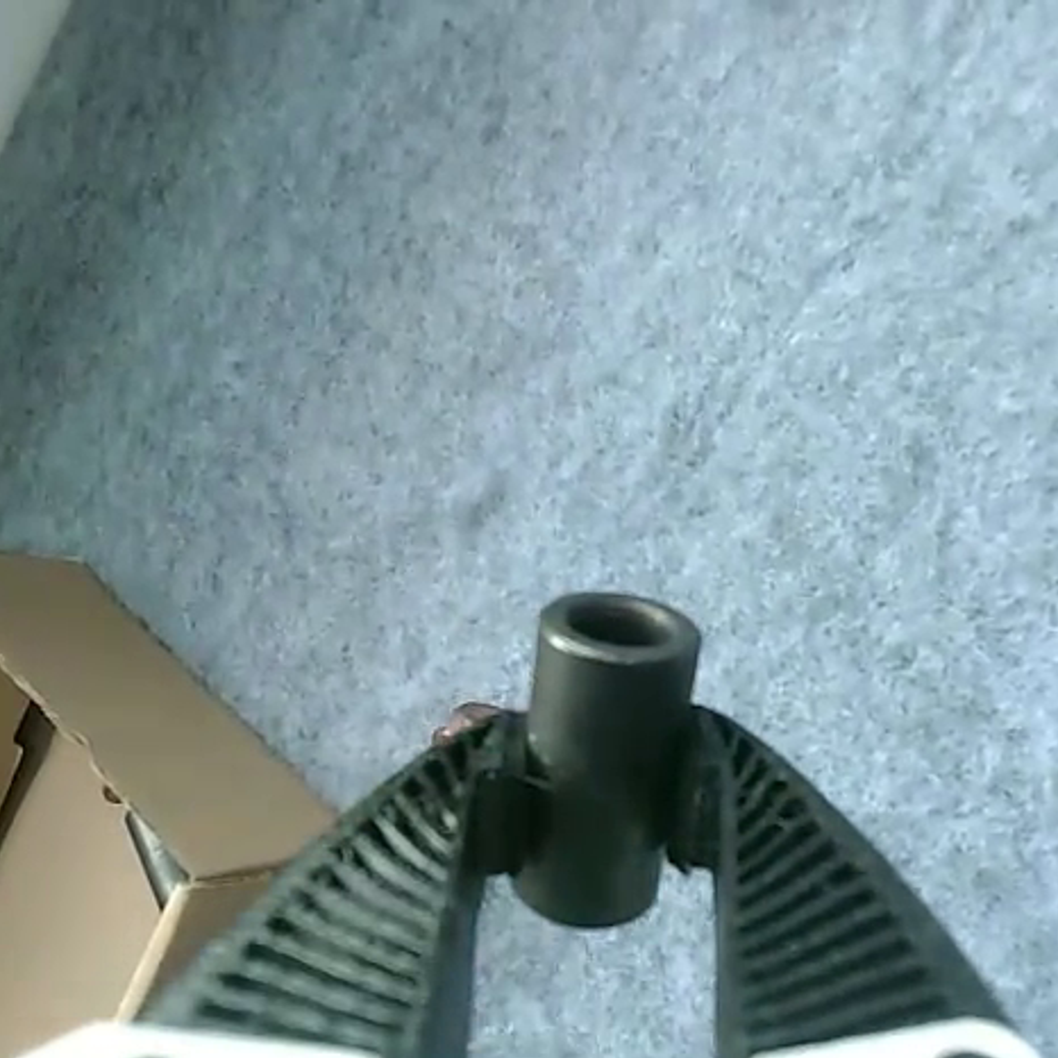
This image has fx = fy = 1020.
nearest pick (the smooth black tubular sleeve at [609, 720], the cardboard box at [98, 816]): smooth black tubular sleeve
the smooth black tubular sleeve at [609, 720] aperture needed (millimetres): 17
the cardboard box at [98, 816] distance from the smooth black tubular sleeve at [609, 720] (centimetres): 24.6
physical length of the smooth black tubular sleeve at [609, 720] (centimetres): 3.9
